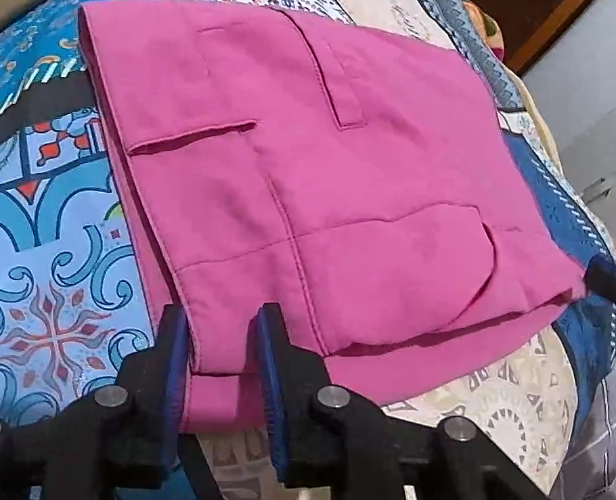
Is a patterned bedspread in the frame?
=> Yep
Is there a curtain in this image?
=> Nope
